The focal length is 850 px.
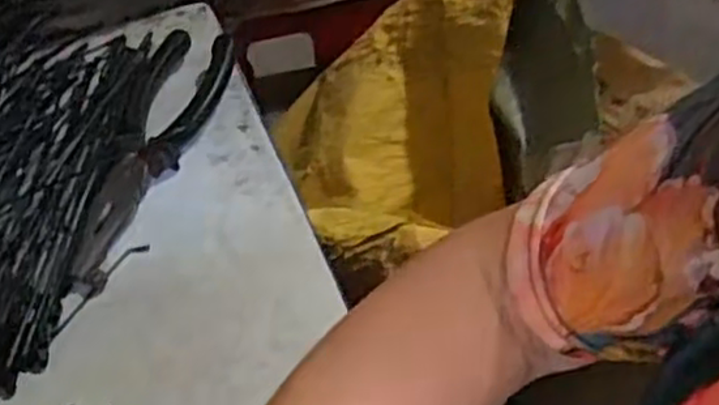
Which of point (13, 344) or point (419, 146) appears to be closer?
point (13, 344)

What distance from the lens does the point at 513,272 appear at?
1.083ft

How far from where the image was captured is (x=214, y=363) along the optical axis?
1.303ft

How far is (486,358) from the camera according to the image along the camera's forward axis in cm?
32.5

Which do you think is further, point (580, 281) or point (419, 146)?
point (419, 146)

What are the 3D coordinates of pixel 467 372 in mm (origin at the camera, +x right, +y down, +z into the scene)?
(40, 63, 322)

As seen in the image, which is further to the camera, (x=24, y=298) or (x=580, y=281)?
(x=24, y=298)

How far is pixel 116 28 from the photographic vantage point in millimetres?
538

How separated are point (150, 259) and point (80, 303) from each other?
0.042 m

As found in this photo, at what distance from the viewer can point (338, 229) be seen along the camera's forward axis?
0.618m

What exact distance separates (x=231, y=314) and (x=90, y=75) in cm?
19.0

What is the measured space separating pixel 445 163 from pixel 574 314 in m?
0.490

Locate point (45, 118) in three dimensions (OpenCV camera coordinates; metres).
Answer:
(-0.177, -0.047, 0.461)

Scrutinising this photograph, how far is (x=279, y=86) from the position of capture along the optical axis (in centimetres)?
162.2

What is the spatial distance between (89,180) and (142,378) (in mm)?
118

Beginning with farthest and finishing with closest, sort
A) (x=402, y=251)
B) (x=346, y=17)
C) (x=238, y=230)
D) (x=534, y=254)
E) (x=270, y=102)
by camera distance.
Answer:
(x=270, y=102)
(x=346, y=17)
(x=402, y=251)
(x=238, y=230)
(x=534, y=254)

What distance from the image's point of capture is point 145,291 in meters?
0.419

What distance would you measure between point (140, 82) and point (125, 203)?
94 mm

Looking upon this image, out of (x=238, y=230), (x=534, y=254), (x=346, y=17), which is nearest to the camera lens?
(x=534, y=254)

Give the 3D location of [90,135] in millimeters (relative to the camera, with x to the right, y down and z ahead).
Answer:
(-152, -38, 466)

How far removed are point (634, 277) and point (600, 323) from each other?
1.06 inches

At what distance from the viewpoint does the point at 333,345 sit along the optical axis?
1.058 ft

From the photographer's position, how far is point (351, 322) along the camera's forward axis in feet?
1.081
